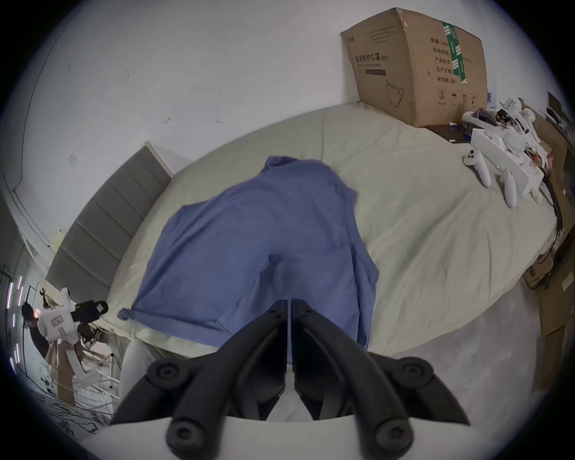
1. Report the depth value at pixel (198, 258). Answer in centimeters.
Estimated at 38.9 centimeters.
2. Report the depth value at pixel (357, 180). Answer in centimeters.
Estimated at 37.3 centimeters.
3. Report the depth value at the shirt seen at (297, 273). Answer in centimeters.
Estimated at 27.1 centimeters.
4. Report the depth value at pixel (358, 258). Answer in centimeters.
Estimated at 25.5 centimeters.
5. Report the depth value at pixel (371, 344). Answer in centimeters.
Estimated at 17.6 centimeters.
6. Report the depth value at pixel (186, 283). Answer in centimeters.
Estimated at 34.4 centimeters.
